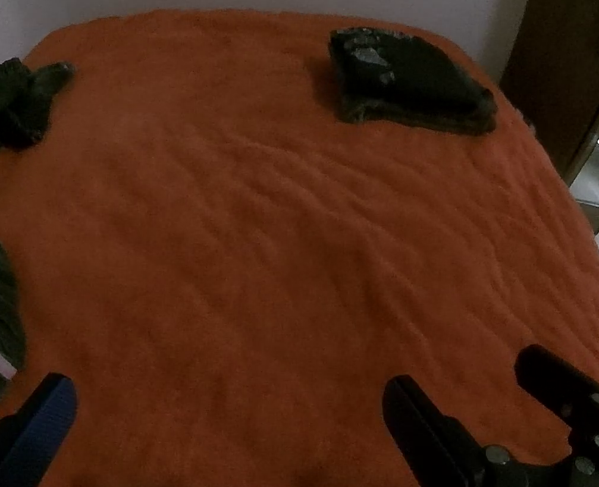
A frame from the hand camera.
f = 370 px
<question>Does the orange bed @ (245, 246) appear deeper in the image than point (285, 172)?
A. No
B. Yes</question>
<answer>A</answer>
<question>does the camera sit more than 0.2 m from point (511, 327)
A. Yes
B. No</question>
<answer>A</answer>
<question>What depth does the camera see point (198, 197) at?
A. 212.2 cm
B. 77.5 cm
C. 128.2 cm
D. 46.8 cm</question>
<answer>D</answer>
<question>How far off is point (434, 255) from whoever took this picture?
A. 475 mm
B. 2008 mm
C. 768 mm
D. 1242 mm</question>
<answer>A</answer>
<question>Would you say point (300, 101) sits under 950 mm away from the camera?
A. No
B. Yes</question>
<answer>B</answer>
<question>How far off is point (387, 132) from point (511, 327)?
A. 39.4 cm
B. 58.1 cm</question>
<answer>A</answer>
